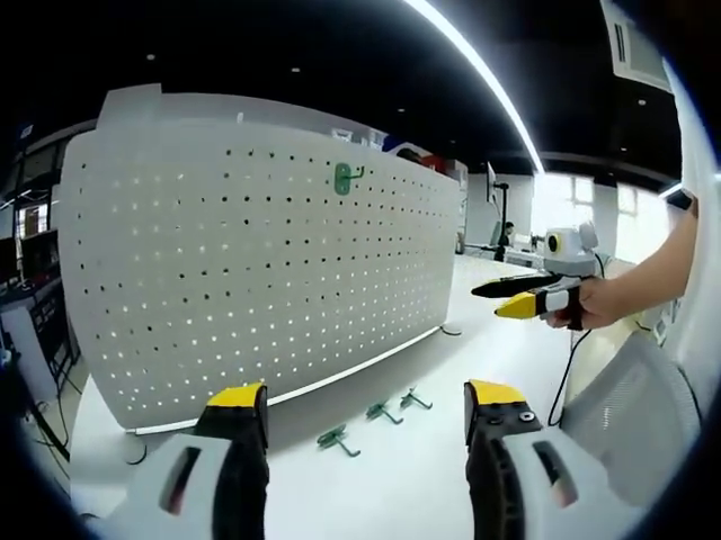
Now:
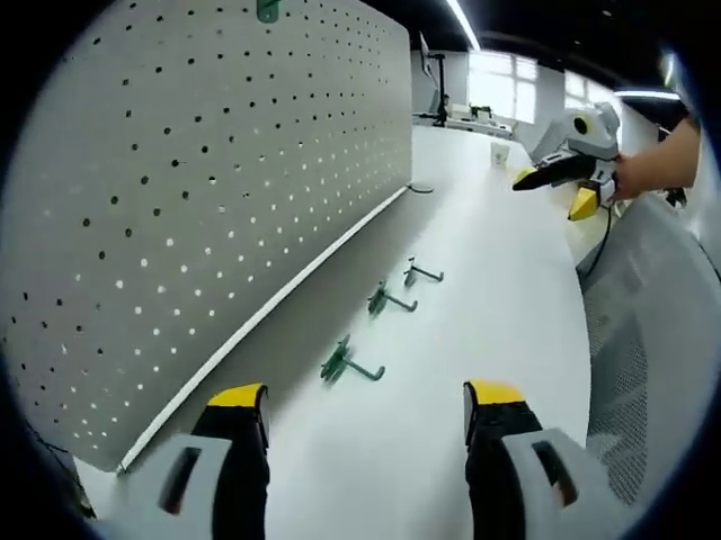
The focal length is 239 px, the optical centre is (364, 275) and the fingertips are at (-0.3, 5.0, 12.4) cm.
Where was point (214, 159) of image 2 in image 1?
[274, 273]
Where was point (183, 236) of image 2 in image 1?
[239, 315]
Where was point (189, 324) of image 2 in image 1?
[223, 369]
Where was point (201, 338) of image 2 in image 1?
[227, 380]
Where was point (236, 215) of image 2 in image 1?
[280, 314]
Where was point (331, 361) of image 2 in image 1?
[328, 436]
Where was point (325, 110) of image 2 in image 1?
[374, 251]
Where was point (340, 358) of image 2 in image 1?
[334, 436]
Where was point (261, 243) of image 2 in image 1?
[292, 339]
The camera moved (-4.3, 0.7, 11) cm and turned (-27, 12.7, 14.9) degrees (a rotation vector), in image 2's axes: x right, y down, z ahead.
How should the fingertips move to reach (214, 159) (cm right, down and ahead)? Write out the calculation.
Match in image 1: (274, 273)
Lens distortion: too large to triangulate
Depth ≈ 14.0 cm
Right of the camera ≈ -11.5 cm
Down from the camera ≈ -8.9 cm
Offset = (right, down, depth) - fingertips = (-11.5, -8.9, 14.0) - (-0.3, 5.0, 12.4) = (-11.2, -13.9, 1.6) cm
Is that point where the fingertips would close? no
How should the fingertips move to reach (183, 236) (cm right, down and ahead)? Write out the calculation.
Match in image 1: (239, 315)
Lens distortion: too large to triangulate
Depth ≈ 13.9 cm
Right of the camera ≈ -13.6 cm
Down from the camera ≈ -2.9 cm
Offset = (right, down, depth) - fingertips = (-13.6, -2.9, 13.9) - (-0.3, 5.0, 12.4) = (-13.3, -7.9, 1.5) cm
Is that point where the fingertips would close? no
